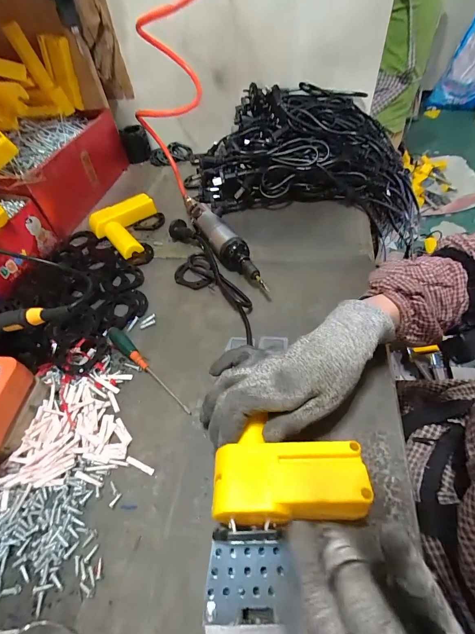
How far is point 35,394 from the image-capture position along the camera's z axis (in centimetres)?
32.3

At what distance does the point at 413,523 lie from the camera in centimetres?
24.0

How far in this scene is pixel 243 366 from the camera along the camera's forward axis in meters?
0.292

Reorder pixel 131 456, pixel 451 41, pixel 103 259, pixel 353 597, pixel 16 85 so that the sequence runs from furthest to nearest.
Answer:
pixel 451 41 > pixel 16 85 > pixel 103 259 > pixel 131 456 > pixel 353 597

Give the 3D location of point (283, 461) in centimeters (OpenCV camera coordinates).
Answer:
(3.5, 10.9, 23.5)

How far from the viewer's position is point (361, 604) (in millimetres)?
145

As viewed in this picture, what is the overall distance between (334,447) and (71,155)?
606 millimetres

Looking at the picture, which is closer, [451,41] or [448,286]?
[448,286]

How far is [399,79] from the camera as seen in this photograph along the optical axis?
0.891 meters

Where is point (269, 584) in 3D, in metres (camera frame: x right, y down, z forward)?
(0.021, 0.179, 0.208)

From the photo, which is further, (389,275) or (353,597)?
(389,275)

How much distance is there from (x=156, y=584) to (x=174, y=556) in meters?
0.020

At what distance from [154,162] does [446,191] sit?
164.3cm

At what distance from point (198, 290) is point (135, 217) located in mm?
223

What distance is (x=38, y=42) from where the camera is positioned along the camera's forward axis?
0.547 metres

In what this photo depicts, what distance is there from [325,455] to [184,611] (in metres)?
0.150

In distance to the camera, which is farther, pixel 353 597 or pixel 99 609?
pixel 99 609

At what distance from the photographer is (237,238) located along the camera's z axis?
1.404 feet

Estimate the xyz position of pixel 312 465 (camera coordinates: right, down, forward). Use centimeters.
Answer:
(5.6, 11.1, 23.2)

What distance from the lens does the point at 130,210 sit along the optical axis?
538mm

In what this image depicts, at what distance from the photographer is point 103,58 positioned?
603 mm

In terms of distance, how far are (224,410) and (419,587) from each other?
0.153m

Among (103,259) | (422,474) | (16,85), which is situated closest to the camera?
(422,474)
